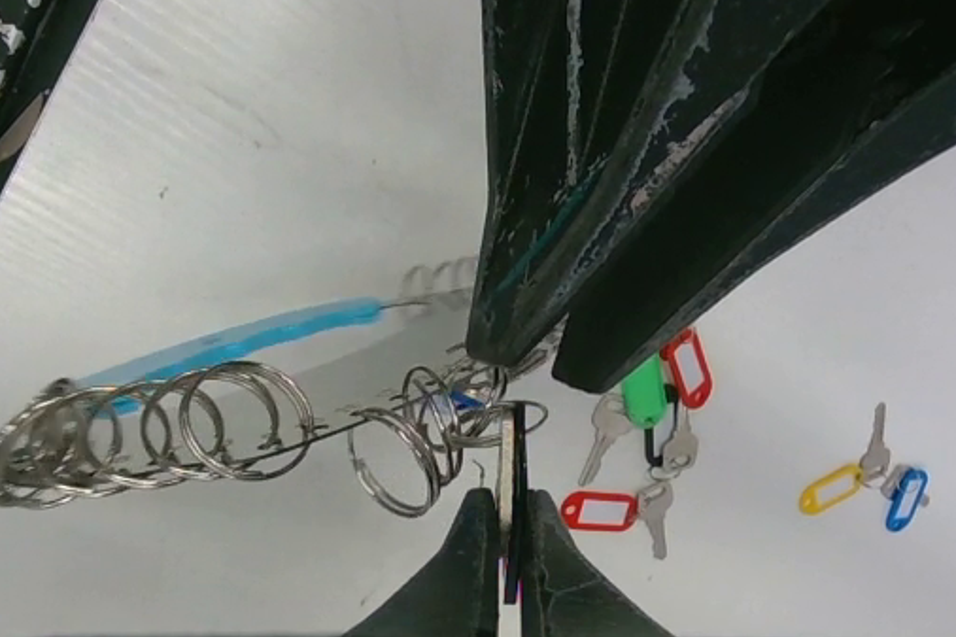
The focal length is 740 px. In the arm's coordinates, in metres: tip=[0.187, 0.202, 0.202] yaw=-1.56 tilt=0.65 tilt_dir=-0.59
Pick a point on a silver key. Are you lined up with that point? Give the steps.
Silver key: pixel (656, 501)
Spot straight below the gripper: (338, 310)
Offset right in the image ~ 0.167 m
Offset up in the image ~ -0.125 m
Image right, in the arm's axes = (cos(yaw), sin(yaw)) = (cos(-1.56), sin(-1.56)) = (0.011, -1.000)
Image up, in the arm's axes = (-sin(yaw), cos(yaw)) = (1.000, 0.011)
Move = offset right * image right + offset up * image up = 0.167 * (0.011, -1.000) + (-0.125) * (1.000, 0.011) = (-0.123, -0.168) m
Target = tip + move = (0.187, 0.202) + (-0.123, -0.168) = (0.064, 0.034) m
Length of the move = sqrt((-0.123)**2 + (-0.168)**2) = 0.208 m
Lined up (within 0.02 m)? 0.208 >= 0.02, so no
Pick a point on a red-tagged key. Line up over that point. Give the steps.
Red-tagged key: pixel (684, 352)
Spot straight below the gripper: (338, 310)
Offset right in the image ~ 0.175 m
Offset up in the image ~ -0.036 m
Image right, in the arm's axes = (cos(yaw), sin(yaw)) = (cos(-1.56), sin(-1.56)) = (0.011, -1.000)
Image up, in the arm's axes = (-sin(yaw), cos(yaw)) = (1.000, 0.011)
Move = offset right * image right + offset up * image up = 0.175 * (0.011, -1.000) + (-0.036) * (1.000, 0.011) = (-0.034, -0.175) m
Target = tip + move = (0.187, 0.202) + (-0.034, -0.175) = (0.153, 0.027) m
Length of the move = sqrt((-0.034)**2 + (-0.175)**2) = 0.178 m
Lined up before the move (within 0.02 m)? 0.178 >= 0.02, so no
